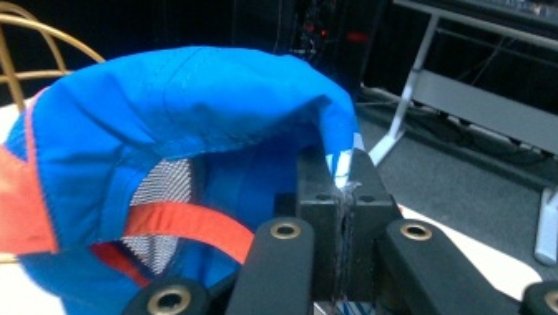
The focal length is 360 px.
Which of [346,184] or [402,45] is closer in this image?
[346,184]

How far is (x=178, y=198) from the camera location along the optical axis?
0.451 feet

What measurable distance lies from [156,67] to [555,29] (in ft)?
3.68

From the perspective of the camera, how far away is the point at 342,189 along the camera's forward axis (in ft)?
0.28

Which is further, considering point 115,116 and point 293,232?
point 115,116

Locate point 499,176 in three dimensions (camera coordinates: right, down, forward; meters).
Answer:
(1.073, 0.093, 1.709)

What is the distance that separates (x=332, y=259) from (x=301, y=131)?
5.0cm

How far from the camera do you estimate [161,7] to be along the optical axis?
151.4 cm

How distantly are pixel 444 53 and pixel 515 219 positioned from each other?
832mm

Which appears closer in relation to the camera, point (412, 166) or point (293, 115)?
point (293, 115)

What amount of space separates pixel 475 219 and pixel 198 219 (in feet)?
5.13

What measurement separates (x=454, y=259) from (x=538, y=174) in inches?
84.45

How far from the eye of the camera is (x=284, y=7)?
1471 mm

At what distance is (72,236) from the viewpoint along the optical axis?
0.341ft

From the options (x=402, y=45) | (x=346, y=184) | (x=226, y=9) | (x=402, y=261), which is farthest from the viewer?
(x=402, y=45)

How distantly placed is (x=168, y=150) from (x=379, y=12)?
5.272ft

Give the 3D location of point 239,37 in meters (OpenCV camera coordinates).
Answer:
(-0.173, -0.538, 1.623)

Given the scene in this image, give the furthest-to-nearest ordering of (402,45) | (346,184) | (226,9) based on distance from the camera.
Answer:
(402,45) > (226,9) > (346,184)

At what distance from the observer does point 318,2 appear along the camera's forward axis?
199.7cm

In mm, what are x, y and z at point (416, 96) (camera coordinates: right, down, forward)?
(663, -293, 1718)

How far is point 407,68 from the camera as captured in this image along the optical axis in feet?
6.51

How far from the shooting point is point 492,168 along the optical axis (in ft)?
5.79

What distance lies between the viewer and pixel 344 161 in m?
0.10
